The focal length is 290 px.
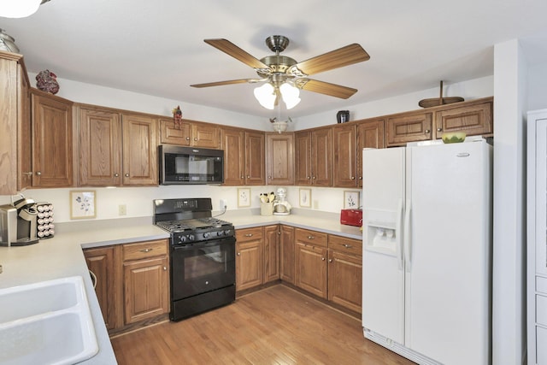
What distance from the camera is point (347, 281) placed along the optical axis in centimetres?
291

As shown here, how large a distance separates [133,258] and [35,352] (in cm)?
154

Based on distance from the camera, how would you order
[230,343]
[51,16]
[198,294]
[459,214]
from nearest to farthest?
[51,16]
[459,214]
[230,343]
[198,294]

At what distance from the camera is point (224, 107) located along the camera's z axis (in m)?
3.71

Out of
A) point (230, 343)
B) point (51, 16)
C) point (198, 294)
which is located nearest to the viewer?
point (51, 16)

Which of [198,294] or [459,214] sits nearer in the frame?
[459,214]

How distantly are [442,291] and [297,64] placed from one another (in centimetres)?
186

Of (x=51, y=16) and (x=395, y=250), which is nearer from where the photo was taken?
(x=51, y=16)

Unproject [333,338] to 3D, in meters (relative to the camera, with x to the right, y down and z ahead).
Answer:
(0.53, 1.38, 2.54)

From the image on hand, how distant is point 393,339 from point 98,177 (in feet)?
9.77

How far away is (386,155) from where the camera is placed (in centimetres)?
236

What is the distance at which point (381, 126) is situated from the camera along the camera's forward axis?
9.78 feet

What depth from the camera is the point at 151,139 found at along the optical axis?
304 cm

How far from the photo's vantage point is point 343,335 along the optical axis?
2.59 m

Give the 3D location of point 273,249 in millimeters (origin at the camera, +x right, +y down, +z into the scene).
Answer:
(-5, 841, 3621)

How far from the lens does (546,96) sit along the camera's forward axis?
2.25m

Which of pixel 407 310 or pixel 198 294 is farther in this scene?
pixel 198 294

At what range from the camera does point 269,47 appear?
1.90 m

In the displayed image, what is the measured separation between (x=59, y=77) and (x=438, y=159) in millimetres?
3327

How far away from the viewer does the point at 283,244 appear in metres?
3.64

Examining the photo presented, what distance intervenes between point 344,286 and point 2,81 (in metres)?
3.01

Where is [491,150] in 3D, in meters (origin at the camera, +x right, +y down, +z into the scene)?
(1.55, -0.23, 2.05)

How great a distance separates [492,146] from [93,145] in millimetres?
3364
